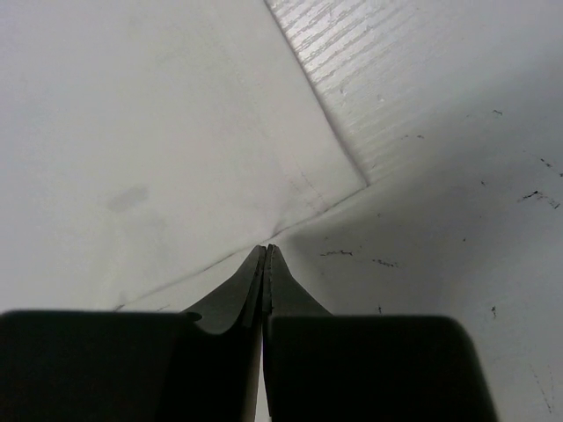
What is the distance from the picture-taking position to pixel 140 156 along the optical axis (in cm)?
17.2

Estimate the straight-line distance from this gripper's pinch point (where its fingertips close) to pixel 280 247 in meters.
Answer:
0.021

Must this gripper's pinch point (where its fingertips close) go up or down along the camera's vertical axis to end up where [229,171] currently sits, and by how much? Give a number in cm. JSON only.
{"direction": "up", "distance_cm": 3.8}

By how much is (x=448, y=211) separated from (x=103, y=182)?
0.561 ft

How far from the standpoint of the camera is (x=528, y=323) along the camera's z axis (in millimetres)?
153

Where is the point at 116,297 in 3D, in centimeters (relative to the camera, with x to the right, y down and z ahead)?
(-9.9, 4.9, 20.6)

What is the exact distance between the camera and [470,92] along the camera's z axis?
130 millimetres

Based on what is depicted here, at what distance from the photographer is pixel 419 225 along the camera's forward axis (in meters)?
0.151

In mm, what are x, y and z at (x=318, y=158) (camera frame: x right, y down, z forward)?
(16, -25, 152)

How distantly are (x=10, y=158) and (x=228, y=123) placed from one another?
5.30 inches

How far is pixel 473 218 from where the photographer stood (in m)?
0.145

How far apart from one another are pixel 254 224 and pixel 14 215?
0.152 metres

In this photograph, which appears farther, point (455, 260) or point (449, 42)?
point (455, 260)

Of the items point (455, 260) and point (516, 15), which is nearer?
point (516, 15)

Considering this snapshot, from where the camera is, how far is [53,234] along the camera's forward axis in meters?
0.202

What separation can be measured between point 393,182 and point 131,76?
0.130 metres

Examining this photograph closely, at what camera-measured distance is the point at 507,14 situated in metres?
0.120

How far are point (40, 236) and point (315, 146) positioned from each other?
0.174 metres

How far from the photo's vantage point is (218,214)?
0.172 m

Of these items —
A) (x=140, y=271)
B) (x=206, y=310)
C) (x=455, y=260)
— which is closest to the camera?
(x=206, y=310)

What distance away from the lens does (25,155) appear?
18.9 cm

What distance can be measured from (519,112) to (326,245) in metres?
0.094

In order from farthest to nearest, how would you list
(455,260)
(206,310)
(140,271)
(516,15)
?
(140,271) > (455,260) > (516,15) > (206,310)

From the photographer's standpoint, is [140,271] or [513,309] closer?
[513,309]

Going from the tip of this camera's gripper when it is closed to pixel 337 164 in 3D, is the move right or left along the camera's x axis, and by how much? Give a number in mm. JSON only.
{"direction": "right", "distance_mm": 31}

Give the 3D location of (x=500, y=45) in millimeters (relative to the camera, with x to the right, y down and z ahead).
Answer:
(79, -62, 124)

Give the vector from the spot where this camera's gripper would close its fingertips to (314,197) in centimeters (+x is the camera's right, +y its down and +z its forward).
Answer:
(2.1, -2.5, 0.9)
